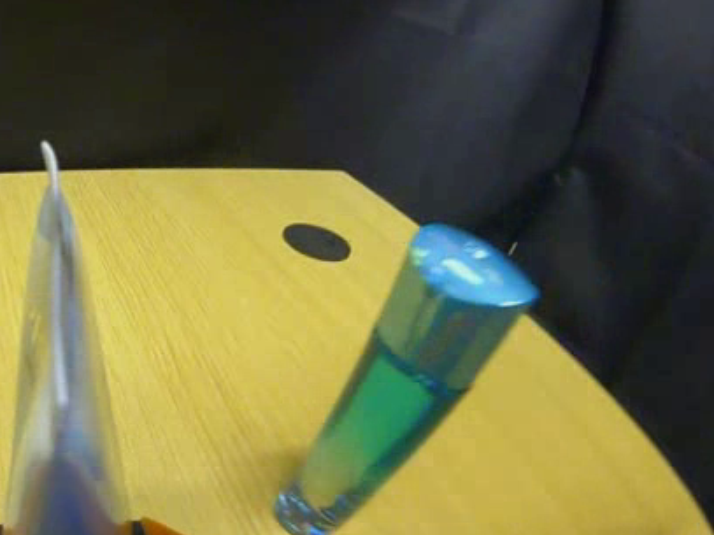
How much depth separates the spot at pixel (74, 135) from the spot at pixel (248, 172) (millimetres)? Around 96 millimeters
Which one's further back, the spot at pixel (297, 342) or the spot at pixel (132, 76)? The spot at pixel (132, 76)
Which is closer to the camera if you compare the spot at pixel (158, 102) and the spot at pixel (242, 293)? The spot at pixel (242, 293)
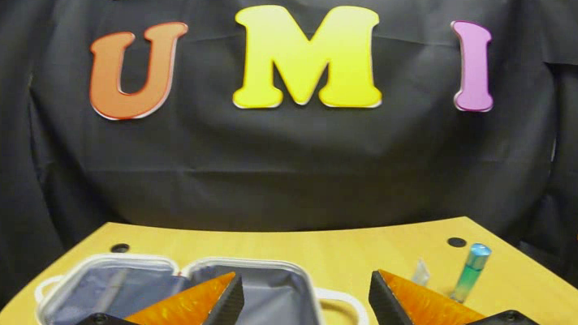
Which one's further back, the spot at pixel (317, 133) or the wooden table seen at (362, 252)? The spot at pixel (317, 133)
